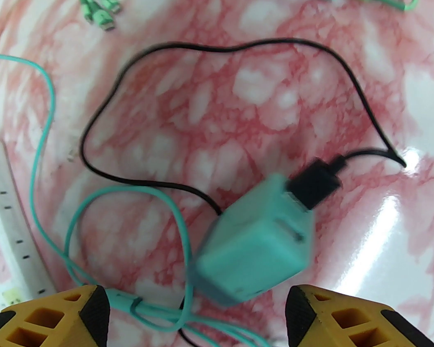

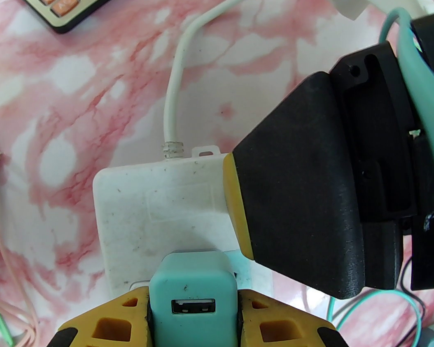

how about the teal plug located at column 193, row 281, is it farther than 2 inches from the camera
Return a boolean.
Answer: true
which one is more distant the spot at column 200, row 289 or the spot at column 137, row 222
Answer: the spot at column 137, row 222
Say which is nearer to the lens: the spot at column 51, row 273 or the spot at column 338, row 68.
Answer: the spot at column 338, row 68
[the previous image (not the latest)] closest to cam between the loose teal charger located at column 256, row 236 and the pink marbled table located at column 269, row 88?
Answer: the loose teal charger
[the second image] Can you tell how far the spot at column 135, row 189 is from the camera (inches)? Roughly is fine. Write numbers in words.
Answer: five inches
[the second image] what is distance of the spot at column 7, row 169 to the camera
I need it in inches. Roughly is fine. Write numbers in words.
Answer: five inches
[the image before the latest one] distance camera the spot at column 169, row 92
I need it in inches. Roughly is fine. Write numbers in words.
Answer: six inches
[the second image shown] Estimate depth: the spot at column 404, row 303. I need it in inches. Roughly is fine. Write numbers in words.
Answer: seven inches
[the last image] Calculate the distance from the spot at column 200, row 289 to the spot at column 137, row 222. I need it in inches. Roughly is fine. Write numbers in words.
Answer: two inches
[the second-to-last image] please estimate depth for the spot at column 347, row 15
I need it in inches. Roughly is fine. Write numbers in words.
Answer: five inches
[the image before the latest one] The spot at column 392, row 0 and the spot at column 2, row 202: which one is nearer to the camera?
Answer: the spot at column 392, row 0
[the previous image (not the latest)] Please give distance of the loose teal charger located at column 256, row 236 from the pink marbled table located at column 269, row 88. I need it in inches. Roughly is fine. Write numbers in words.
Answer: three inches
